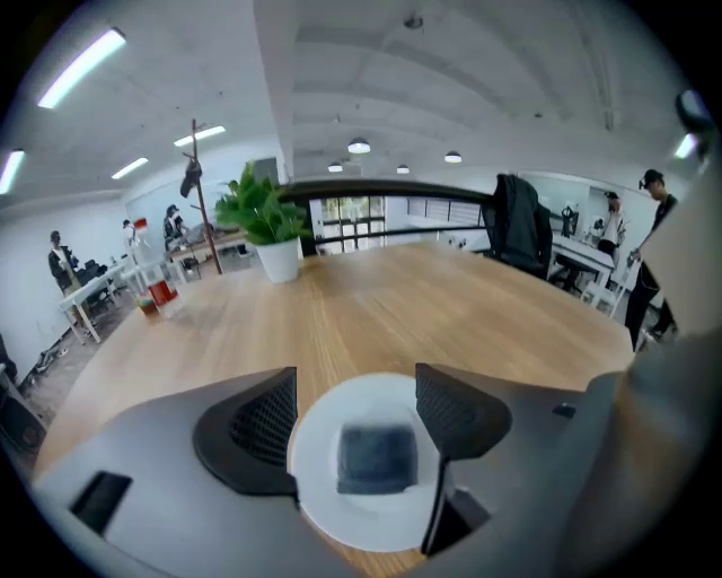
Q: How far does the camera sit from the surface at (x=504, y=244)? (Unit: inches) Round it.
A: 35
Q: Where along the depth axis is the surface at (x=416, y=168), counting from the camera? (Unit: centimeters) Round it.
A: 709
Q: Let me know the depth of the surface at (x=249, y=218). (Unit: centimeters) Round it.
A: 32
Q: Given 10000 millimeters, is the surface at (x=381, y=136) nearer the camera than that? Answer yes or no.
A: Yes.
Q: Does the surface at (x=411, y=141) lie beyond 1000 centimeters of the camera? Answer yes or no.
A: No.
